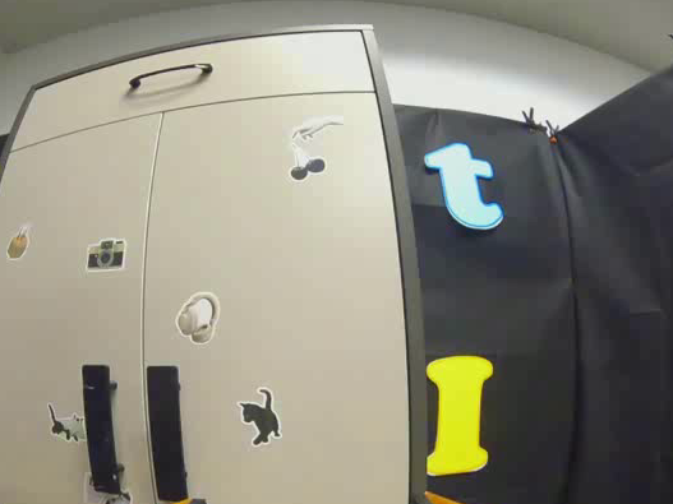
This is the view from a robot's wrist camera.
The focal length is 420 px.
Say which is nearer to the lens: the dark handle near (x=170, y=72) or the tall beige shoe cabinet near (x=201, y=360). The tall beige shoe cabinet is closest.
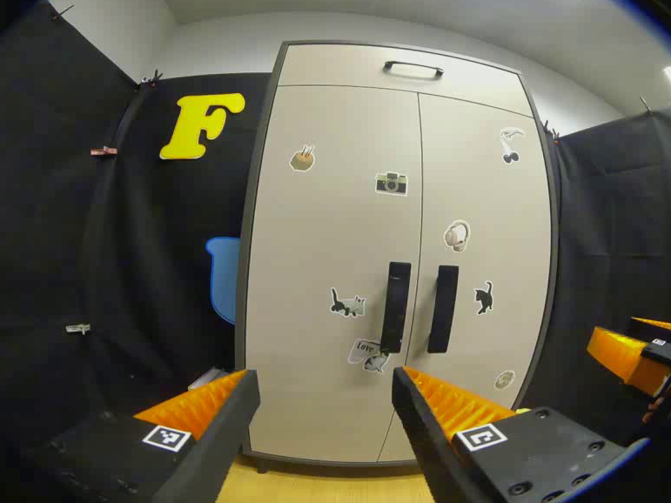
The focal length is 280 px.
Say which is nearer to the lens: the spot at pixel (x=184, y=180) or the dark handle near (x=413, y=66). The dark handle near (x=413, y=66) is closest.
